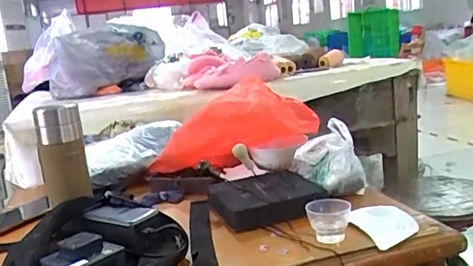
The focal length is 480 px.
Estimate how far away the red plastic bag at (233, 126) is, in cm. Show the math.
Edge pixels: (147, 170), (307, 106)
Real span: about 32.7 cm
Span in the image = sqrt((307 - 147)^2 + (170 - 106)^2) = 172 px
Distance from the camera = focal length * real span / span in the image = 480 * 32.7 / 172 = 91.3 cm
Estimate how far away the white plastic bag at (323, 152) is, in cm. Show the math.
Edge pixels: (333, 117), (333, 195)
Real span: about 12.4 cm
Span in the image = 195 - 117 = 78 px
Distance from the camera = focal length * real span / span in the image = 480 * 12.4 / 78 = 76.3 cm
